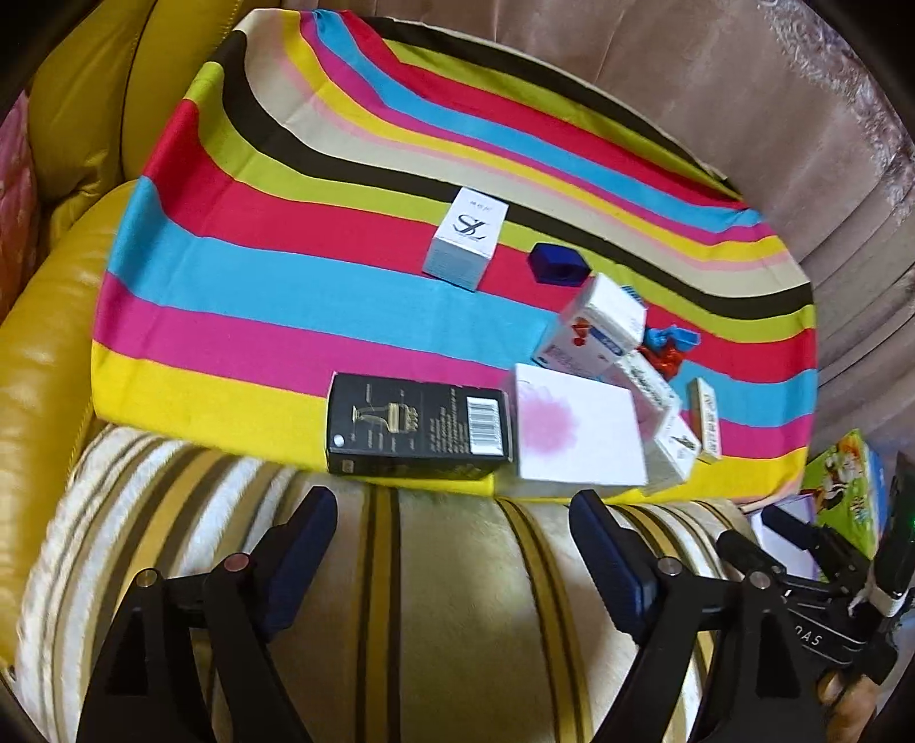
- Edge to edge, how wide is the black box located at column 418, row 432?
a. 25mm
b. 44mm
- b.
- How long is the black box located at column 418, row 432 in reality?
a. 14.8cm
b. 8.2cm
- b.
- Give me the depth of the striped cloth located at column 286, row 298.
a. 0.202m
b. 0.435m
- a.
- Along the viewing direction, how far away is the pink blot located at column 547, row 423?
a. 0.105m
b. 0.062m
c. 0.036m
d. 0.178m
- d.
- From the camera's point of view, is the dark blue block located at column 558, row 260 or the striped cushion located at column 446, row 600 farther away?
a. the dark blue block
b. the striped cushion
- a.
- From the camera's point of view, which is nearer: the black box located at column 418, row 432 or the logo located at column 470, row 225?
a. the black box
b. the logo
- a.
